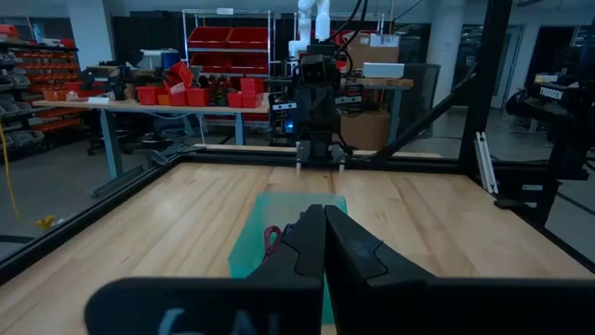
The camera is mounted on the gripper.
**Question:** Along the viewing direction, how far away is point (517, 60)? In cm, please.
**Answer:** 491 cm

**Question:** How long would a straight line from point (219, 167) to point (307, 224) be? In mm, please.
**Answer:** 709 mm

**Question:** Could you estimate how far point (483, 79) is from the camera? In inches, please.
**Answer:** 27 in

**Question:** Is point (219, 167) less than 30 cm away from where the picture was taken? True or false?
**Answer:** false

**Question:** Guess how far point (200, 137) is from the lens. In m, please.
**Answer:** 3.40 m

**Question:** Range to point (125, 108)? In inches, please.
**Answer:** 88 in

